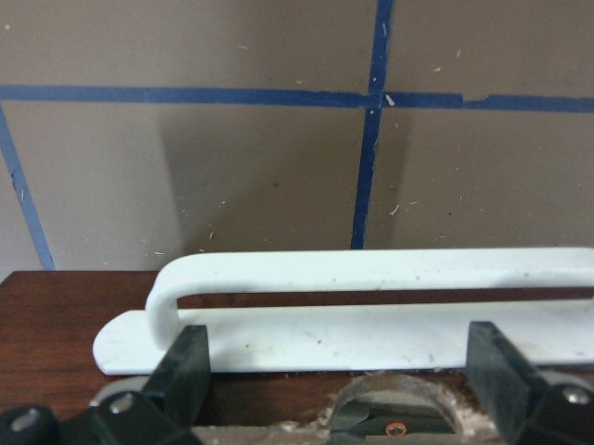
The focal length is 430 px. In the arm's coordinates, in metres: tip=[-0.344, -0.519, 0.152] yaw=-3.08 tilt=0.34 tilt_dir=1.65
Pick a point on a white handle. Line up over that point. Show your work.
White handle: pixel (548, 266)
Spot straight below the gripper: (322, 158)
Offset right in the picture ~ 0.076 m
Offset up in the picture ~ 0.019 m (measured parallel to the ground, though from here the point appears below the landing spot)
Picture right, in the arm's axes = (cos(yaw), sin(yaw)) = (cos(-3.08), sin(-3.08)) = (-0.998, -0.062)
Picture up, in the arm's axes = (-sin(yaw), cos(yaw)) = (0.062, -0.998)
Move = offset right * picture right + offset up * picture up = 0.076 * (-0.998, -0.062) + 0.019 * (0.062, -0.998) = (-0.075, -0.024) m
Goal = tip + move = (-0.344, -0.519) + (-0.075, -0.024) = (-0.419, -0.543) m
Distance to move = sqrt((-0.075)**2 + (-0.024)**2) = 0.079 m
Already lined up (within 0.02 m)? 0.079 >= 0.02, so no
